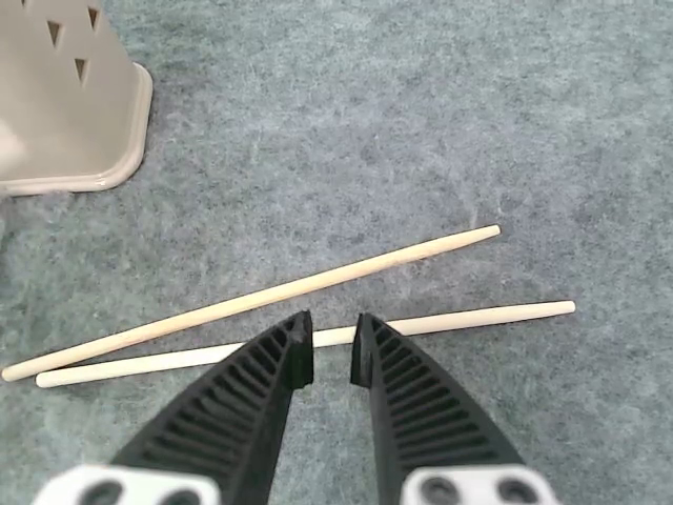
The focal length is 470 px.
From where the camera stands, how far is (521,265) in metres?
0.180

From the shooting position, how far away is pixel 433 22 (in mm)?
234

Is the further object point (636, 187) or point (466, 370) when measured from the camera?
point (636, 187)

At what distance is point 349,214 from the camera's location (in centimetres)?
19.4

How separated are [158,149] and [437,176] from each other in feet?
0.406

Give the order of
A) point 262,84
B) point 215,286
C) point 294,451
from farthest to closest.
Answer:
point 262,84 > point 215,286 > point 294,451

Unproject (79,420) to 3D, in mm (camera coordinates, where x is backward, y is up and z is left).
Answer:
(-166, -58, 94)

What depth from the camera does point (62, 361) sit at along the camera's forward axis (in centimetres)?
17.4

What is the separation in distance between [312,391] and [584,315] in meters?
0.101

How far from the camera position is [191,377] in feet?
0.561

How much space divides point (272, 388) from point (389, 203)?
112mm

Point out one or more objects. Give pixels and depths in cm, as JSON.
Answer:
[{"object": "basket", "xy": [75, 105], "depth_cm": 17.1}]

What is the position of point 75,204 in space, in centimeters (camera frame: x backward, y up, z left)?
(-20.3, 2.1, 11.6)

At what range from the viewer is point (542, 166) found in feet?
0.647

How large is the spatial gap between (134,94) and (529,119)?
0.576ft

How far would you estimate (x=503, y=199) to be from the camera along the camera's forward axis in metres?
0.192

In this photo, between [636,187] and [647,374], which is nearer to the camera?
[647,374]

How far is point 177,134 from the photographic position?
0.216m
